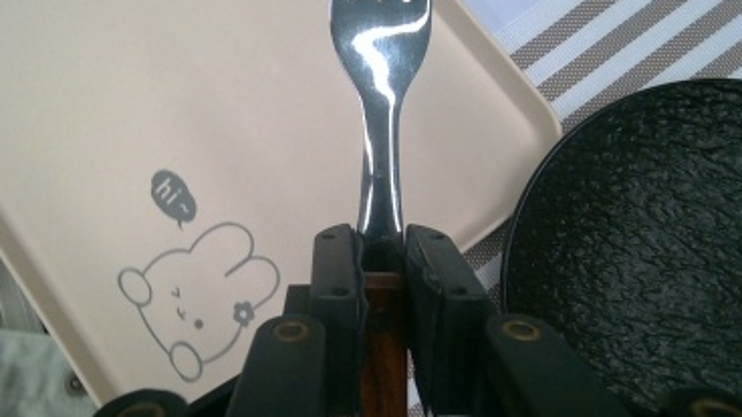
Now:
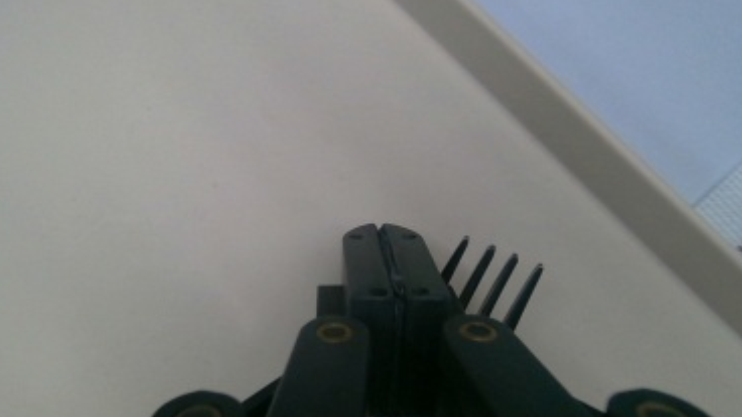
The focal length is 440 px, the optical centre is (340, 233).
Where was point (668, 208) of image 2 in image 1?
[474, 24]
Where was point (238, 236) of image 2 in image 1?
[276, 31]
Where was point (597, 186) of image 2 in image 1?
[448, 17]
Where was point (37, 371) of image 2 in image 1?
[176, 86]
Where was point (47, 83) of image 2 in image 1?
out of view
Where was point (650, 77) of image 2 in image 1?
out of view
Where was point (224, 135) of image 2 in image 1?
out of view
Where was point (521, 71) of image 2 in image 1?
out of view
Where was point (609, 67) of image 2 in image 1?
out of view
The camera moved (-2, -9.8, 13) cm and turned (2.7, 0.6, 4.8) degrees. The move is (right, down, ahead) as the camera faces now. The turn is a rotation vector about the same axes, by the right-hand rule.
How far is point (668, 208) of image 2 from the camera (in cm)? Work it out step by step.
In image 1: (474, 24)
Lens distortion: small
Without the rotation = (474, 24) rotated by (-2.7, -0.6, -4.8) degrees = (450, 39)
Parallax in x = 450 - 668 = -218 px
Pixels from centre = 450 - 340 = 110 px
Depth = (focal length * move right - pixels from centre * move ahead) / parallax = (440 * (-2) - 110 * 13) / (-218) = (-880 - 1430) / (-218) = -2310 / (-218) = 10.6 cm
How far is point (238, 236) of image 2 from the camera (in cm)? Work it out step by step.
In image 1: (276, 31)
Lens distortion: small
Without the rotation = (276, 31) rotated by (-2.7, -0.6, -4.8) degrees = (257, 61)
Parallax in y = 61 - 236 = -175 px
Pixels from centre = 61 - 233 = -172 px
Depth = (focal length * move down - pixels from centre * move ahead) / parallax = (440 * (-9.8) - (-172) * 13) / (-175) = (-4312 - (-2236)) / (-175) = -2076 / (-175) = 11.9 cm
